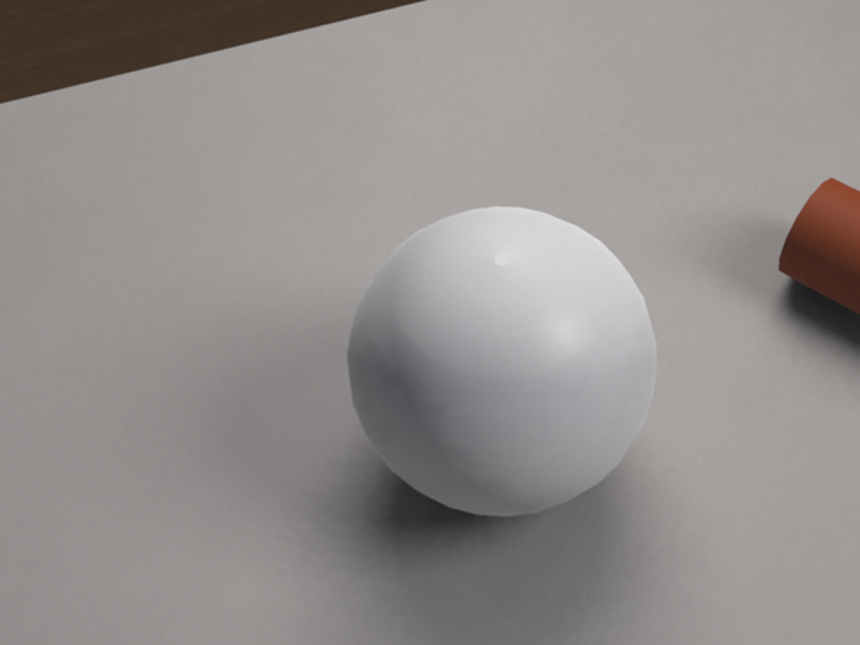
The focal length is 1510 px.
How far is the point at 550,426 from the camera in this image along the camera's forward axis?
0.915 feet

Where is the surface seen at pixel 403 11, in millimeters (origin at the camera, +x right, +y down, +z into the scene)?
(-7, -87, 424)

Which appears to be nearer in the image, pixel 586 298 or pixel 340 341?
pixel 586 298

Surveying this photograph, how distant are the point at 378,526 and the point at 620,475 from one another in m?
0.053

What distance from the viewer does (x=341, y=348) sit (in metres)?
0.349

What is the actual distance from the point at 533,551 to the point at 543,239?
2.71 inches

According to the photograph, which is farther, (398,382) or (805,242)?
(805,242)

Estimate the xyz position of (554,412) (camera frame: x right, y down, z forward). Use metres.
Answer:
(0.023, 0.017, 0.278)

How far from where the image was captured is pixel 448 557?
31.4cm

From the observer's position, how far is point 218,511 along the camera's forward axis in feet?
1.058

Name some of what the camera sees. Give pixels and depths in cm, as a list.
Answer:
- ball (502,361): 27.6 cm

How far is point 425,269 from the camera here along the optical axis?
286 mm

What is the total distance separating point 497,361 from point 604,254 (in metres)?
0.035

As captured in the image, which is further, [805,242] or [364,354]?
[805,242]

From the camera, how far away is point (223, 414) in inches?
13.32

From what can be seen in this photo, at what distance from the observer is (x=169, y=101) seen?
1.324ft

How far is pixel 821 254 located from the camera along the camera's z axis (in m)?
0.338

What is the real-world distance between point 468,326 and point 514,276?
1.3cm
